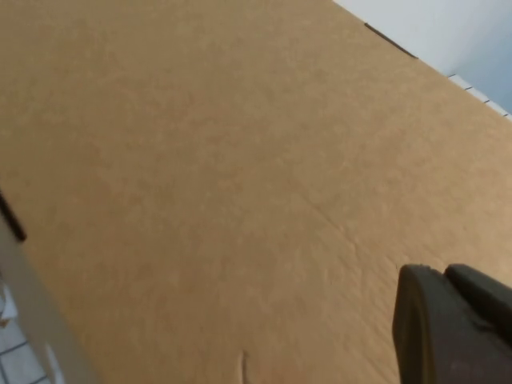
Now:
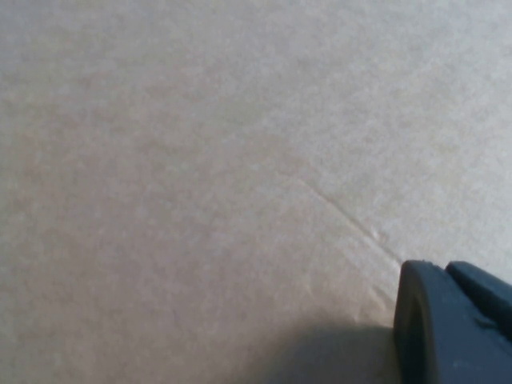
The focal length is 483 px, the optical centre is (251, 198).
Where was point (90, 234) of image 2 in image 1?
[170, 233]
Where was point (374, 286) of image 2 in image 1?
[340, 272]
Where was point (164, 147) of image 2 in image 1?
[214, 185]
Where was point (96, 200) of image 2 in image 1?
[173, 214]
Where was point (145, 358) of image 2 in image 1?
[202, 301]
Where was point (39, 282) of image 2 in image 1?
[143, 257]
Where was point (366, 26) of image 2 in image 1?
[350, 110]
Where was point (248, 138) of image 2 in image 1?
[266, 181]
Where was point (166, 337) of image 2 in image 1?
[214, 291]
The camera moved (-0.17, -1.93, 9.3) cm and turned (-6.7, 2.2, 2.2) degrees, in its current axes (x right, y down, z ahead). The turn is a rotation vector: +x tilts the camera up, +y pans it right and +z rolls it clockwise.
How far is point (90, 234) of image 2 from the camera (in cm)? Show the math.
Match in image 1: (170, 233)
Lens distortion: small
With the camera's turn undone = (170, 233) rotated by (6.7, -2.2, -2.2) degrees = (151, 180)
Disparity in x = 151 − 90 = 61 px
Pixels from centre = 151 − 251 = -100 px
Depth = (focal length × move right − pixels from centre × move ahead) ÷ disparity = (483 × (-0.17) − (-100) × 9.3) ÷ 61 = (-82.11 − (-930)) ÷ 61 = 847.89 ÷ 61 = 13.9 cm
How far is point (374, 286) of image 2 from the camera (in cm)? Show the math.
Match in image 1: (340, 272)
Lens distortion: small
With the camera's turn undone = (340, 272) rotated by (6.7, -2.2, -2.2) degrees = (322, 212)
Disparity in y = 212 − 286 = -74 px
Pixels from centre = 212 − 198 = 14 px
Depth = (focal length × move down − pixels from centre × move ahead) ÷ disparity = (483 × (-1.93) − 14 × 9.3) ÷ (-74) = (-932.19 − 130.2) ÷ (-74) = -1062.39 ÷ (-74) = 14.4 cm
